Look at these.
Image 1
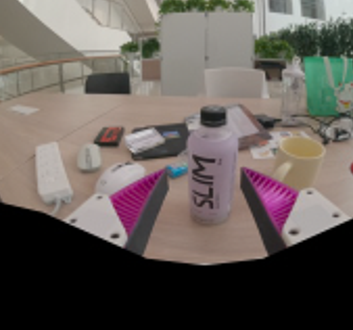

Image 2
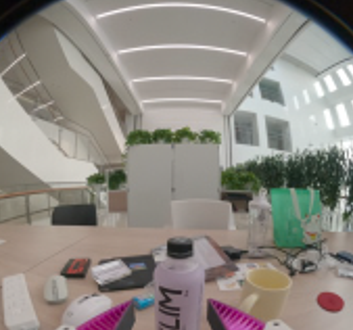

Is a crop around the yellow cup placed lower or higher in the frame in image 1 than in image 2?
Higher.
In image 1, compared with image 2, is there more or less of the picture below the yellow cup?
More.
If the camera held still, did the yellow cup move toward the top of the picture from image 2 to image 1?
Yes.
